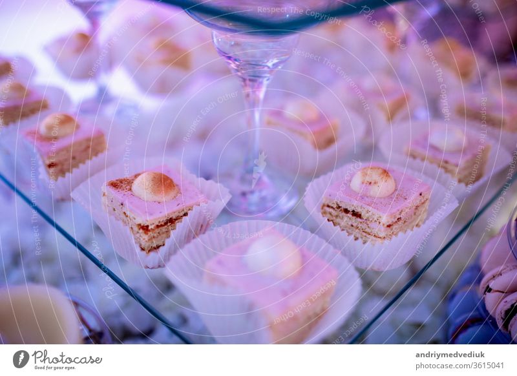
Input: what is distance between the cocktail glass stem seen at <254, 86> and the white paper cupcake liner seen at <239, 307>
A rough figure will do. Reply in plain English.
Output: The 3D distance between the cocktail glass stem seen at <254, 86> and the white paper cupcake liner seen at <239, 307> comes to 14 centimetres.
Input: Of the two, the cocktail glass stem seen at <254, 86> and the white paper cupcake liner seen at <239, 307>, which one is farther back? Reply in plain English.
Output: In this photo, of the cocktail glass stem seen at <254, 86> and the white paper cupcake liner seen at <239, 307>, the more distant one is the cocktail glass stem.
Input: Give me the depth of the pink frosted cake seen at <276, 283>. A rough figure will do. Reply in plain English.
Output: In camera coordinates, the pink frosted cake seen at <276, 283> has a depth of 33 centimetres.
